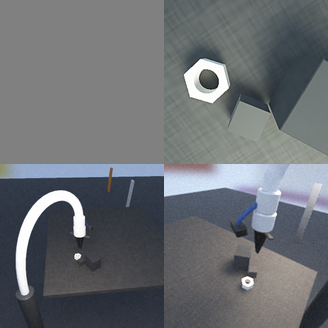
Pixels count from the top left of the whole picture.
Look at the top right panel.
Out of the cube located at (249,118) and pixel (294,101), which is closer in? pixel (294,101)
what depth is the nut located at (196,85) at 19.9 cm
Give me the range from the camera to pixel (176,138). 22.2 cm
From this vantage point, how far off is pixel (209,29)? 20.3 cm
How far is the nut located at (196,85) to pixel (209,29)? 5.9 cm
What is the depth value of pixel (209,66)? 18.9 cm
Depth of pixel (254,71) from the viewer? 21.0 cm
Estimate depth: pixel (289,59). 20.7 cm
